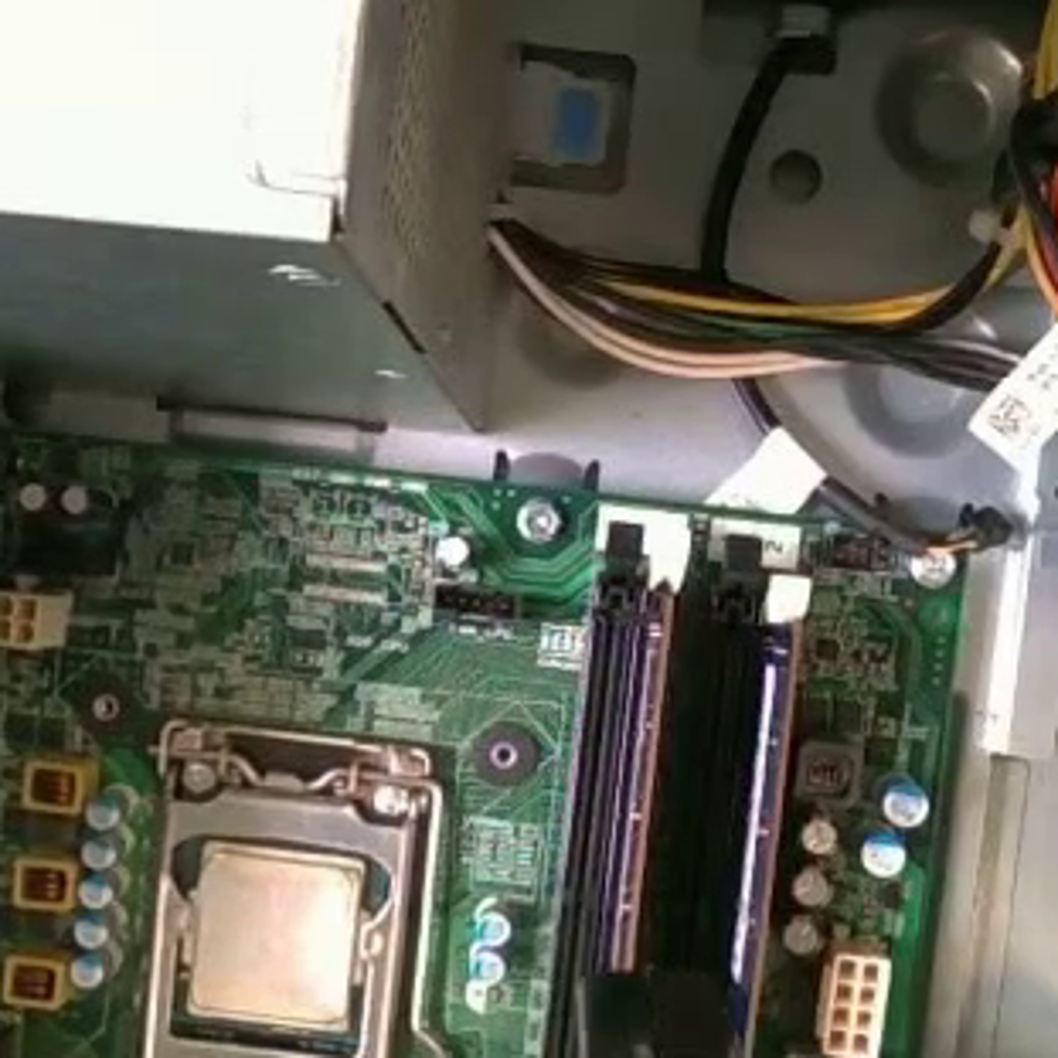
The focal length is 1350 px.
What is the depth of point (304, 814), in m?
0.245
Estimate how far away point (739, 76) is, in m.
0.254
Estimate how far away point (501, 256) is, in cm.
24.8
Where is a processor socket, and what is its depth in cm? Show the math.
Pixel: (290, 927)
Edge pixels: (159, 905), (430, 921)
Size in pixels = sqrt((430 - 159)**2 + (921 - 905)**2) = 271 px
Real size ~ 5.0 cm
Depth = focal length * real size / size in pixels = 1350 * 5.0 / 271 = 24.9 cm
